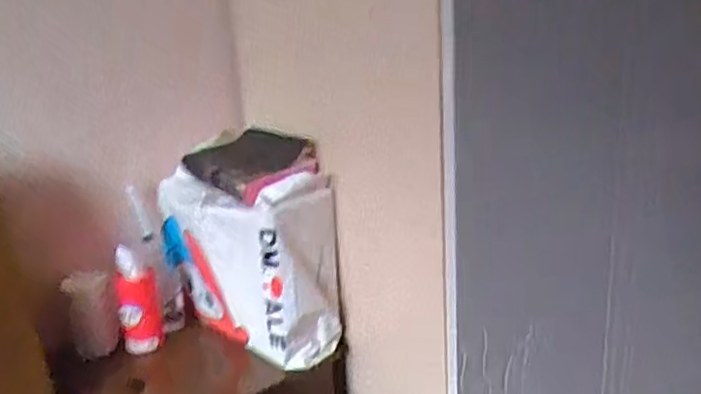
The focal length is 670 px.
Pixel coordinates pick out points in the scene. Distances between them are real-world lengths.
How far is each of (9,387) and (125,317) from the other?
0.650 ft

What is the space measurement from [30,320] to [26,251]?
0.277 metres

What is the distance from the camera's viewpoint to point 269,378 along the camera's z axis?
1.116m

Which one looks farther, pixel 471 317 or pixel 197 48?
pixel 471 317

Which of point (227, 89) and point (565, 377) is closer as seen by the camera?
point (227, 89)

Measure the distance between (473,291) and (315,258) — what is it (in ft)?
1.209

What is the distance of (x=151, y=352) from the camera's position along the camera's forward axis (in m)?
1.129

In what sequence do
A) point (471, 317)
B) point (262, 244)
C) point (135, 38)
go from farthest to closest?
point (471, 317) → point (135, 38) → point (262, 244)

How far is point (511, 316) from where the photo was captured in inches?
53.36

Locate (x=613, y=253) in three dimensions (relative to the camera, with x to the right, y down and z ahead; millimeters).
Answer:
(522, 112, 1328)

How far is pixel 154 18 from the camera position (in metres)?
1.159

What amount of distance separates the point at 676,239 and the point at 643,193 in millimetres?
223

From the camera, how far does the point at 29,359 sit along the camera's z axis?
3.294 feet

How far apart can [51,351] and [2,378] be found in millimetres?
77

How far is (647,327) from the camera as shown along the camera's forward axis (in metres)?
1.475

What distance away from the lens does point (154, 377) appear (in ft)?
3.721

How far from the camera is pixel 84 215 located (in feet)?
3.901

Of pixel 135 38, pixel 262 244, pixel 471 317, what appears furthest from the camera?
pixel 471 317

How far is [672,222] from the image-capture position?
1.346 m

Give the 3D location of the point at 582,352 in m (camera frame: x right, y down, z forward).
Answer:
(0.493, 0.331, 1.419)

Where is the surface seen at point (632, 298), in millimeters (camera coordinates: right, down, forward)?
(601, 217, 1423)

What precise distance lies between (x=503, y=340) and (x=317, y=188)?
58.0cm

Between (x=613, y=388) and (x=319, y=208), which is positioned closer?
(x=319, y=208)
